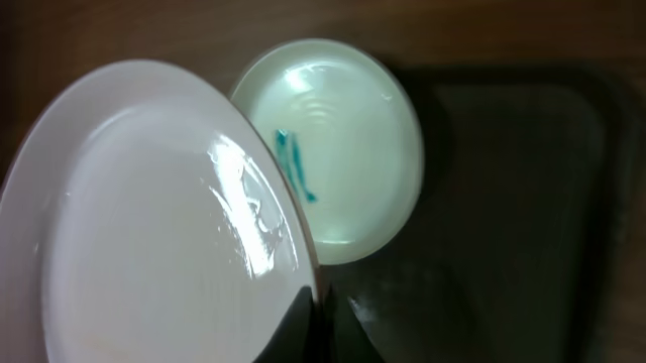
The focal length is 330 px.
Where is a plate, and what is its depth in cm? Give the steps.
Location: (321, 100)
Edge pixels: (289, 43), (394, 235)
Size in the image = sqrt((394 - 289)**2 + (235 - 43)**2) = 219 px
Actual size ~ 18.9 cm
Depth = focal length * actual size / size in the image = 330 * 18.9 / 219 = 28.5 cm
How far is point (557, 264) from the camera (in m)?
0.22
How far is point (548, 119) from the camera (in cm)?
22.0
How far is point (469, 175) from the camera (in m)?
0.24
